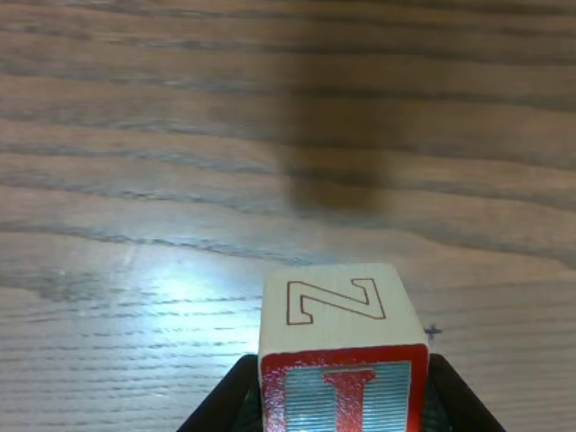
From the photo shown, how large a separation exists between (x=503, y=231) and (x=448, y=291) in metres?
0.027

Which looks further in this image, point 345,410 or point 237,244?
point 237,244

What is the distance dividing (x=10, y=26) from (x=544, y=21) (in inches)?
6.00

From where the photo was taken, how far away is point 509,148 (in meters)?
0.137

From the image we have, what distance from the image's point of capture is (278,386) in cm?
8.0

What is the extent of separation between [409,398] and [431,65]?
9.6 centimetres

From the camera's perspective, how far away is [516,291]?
0.149m

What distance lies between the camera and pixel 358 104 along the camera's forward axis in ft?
0.446

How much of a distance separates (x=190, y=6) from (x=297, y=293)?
8.8 centimetres

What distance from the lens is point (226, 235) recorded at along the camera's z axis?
5.84 inches

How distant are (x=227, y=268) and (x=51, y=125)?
0.067m

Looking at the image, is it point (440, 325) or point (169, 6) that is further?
point (440, 325)

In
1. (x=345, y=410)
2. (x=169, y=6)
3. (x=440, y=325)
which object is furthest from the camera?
(x=440, y=325)

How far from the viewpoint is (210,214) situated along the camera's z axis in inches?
5.78

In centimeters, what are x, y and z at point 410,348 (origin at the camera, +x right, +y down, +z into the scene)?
(2.1, 2.3, 7.8)

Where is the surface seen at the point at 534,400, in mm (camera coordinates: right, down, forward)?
(92, 69, 160)

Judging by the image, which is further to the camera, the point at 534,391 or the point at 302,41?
the point at 534,391

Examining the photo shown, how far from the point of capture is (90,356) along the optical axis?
0.162m

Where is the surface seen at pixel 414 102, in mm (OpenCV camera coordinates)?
(38, -34, 135)

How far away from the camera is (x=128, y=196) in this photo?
0.481 ft

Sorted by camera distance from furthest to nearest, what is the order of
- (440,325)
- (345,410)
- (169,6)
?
(440,325) → (169,6) → (345,410)

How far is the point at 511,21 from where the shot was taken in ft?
0.418

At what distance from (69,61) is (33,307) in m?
0.080
